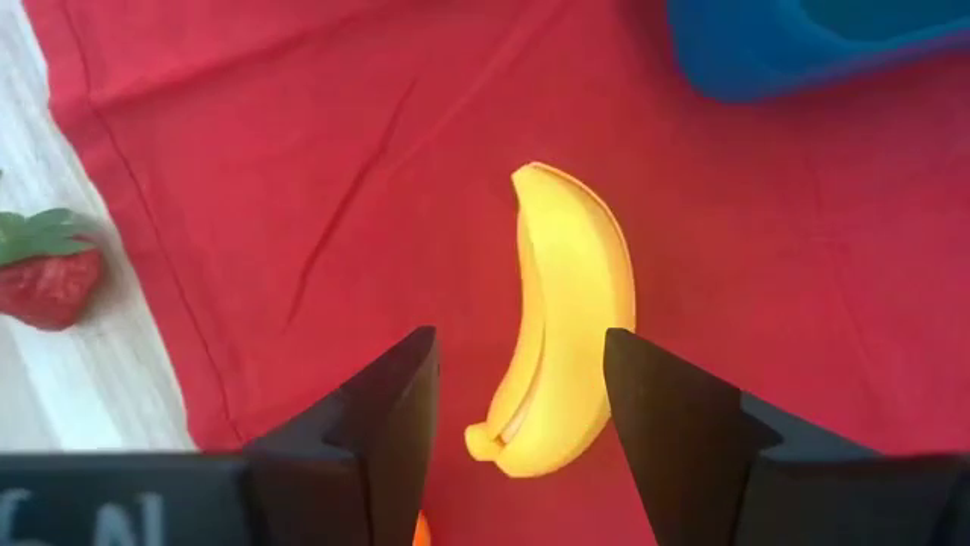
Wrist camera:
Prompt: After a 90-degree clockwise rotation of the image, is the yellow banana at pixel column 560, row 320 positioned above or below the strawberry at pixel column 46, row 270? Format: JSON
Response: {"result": "below"}

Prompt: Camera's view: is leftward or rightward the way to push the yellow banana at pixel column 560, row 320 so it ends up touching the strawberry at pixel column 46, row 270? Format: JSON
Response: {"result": "leftward"}

